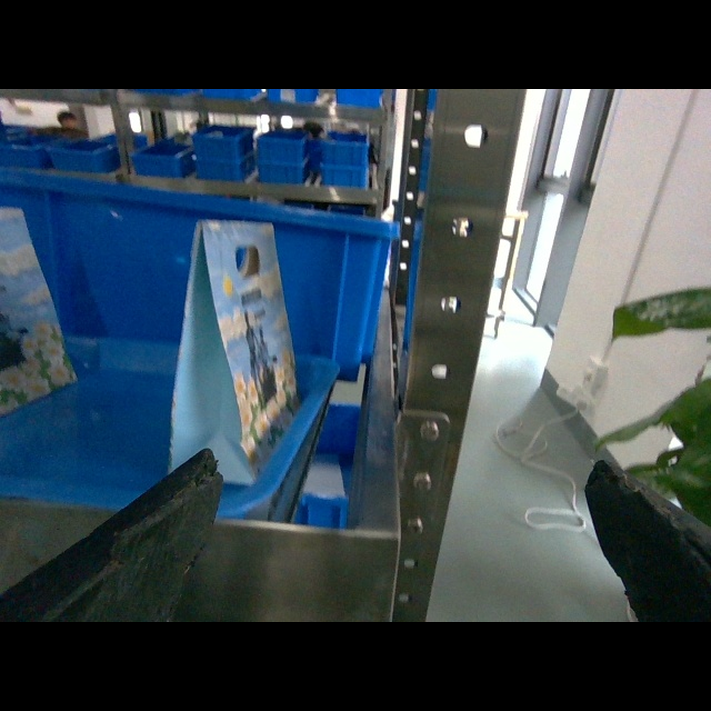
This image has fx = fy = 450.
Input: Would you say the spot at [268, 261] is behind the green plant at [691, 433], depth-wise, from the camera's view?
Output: No.
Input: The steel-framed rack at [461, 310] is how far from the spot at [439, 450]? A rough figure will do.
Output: 11 centimeters.
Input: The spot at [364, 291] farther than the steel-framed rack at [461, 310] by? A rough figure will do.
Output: 16 centimeters.
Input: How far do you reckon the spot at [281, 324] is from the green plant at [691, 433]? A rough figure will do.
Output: 85 centimeters.
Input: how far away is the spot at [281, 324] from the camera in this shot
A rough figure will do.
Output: 35 centimeters.
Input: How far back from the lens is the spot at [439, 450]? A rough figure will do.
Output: 34 centimeters.
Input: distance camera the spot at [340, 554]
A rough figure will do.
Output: 21 centimeters.
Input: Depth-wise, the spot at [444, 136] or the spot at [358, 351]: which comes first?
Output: The spot at [444, 136].
